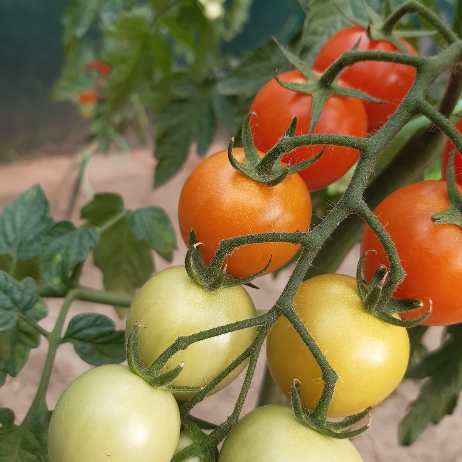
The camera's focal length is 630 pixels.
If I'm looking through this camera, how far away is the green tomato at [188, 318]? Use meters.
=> ~0.151 meters
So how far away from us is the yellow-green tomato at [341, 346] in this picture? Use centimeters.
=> ~15.0 centimeters
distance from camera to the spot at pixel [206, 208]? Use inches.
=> ~6.3 inches
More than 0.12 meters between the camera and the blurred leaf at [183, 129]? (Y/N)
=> Y
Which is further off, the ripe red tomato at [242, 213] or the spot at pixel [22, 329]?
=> the spot at pixel [22, 329]
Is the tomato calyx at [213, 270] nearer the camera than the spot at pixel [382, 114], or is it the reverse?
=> the tomato calyx at [213, 270]
